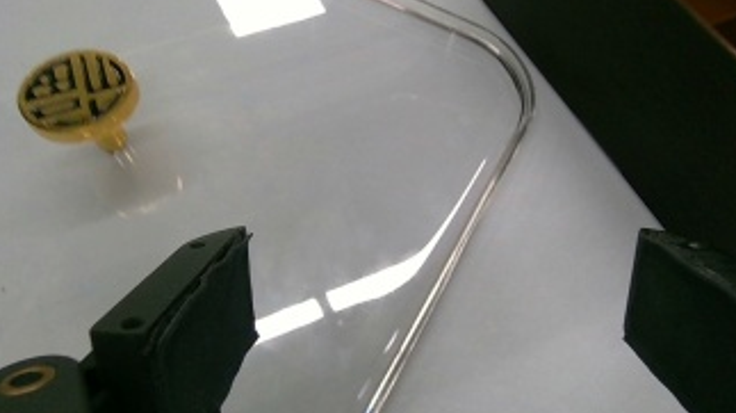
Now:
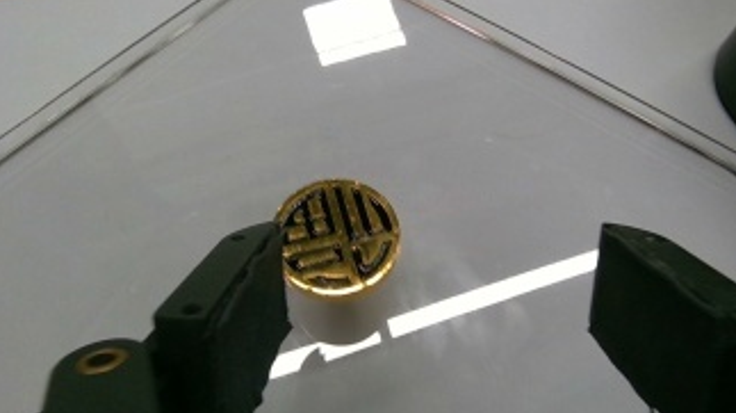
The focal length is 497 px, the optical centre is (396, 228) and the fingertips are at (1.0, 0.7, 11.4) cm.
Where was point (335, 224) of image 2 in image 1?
[77, 83]
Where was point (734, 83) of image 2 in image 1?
out of view
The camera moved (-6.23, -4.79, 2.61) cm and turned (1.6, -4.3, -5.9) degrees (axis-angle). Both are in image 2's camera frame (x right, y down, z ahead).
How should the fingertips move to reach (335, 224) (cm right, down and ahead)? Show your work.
Match in image 1: (77, 83)
Lens distortion: small
Without the rotation = (77, 83) rotated by (-1.6, 4.3, 5.9) degrees = (144, 75)
Disparity in x = 144 - 335 = -191 px
Pixels from centre = 144 - 396 = -252 px
Depth = (focal length * move right - pixels from centre * move ahead) / disparity = (497 * (-6.23) - (-252) * 2.61) / (-191) = (-3096.31 - (-657.72)) / (-191) = -2438.59 / (-191) = 12.8 cm
Right of the camera = (x - centre x) * depth / focal length = (335 - 396) * 12.8 / 497 = -1.6 cm
Down from the camera = (y - centre y) * depth / focal length = (224 - 228) * 12.8 / 497 = -0.1 cm
From the fingertips = (right, down, depth) - fingertips = (-1.6, -0.1, 12.8) - (1.0, 0.7, 11.4) = (-2.6, -0.8, 1.4) cm
Between the fingers? no
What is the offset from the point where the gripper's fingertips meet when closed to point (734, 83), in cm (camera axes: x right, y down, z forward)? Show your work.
Match in image 1: out of view, so can't triangulate
Estimated depth ≈ 19.4 cm
Right of the camera ≈ 13.4 cm
Down from the camera ≈ -5.7 cm
From the fingertips = (right, down, depth) - fingertips = (13.4, -5.7, 19.4) - (1.0, 0.7, 11.4) = (12.4, -6.4, 8.0) cm
Between the fingers? no
